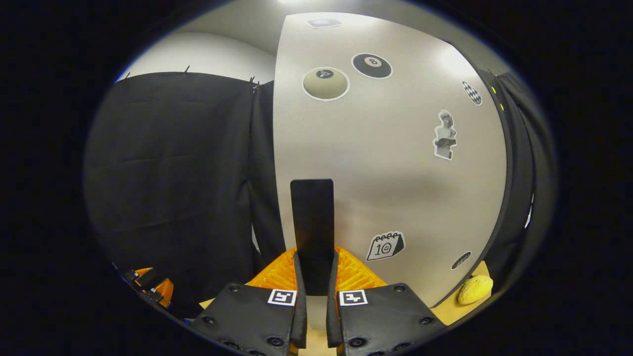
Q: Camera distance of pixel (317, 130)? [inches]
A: Roughly 5.6 in
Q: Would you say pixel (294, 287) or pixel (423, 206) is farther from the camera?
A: Pixel (423, 206)
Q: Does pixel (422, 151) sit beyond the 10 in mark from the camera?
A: No
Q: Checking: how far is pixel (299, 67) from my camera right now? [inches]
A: Roughly 5.5 in
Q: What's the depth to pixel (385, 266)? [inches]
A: Roughly 5.4 in
